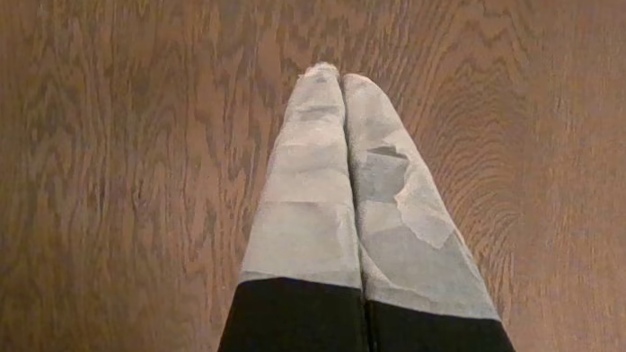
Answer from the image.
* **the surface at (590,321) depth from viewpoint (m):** 0.63
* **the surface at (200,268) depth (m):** 0.59
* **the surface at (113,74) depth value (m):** 0.57
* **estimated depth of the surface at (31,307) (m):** 0.57
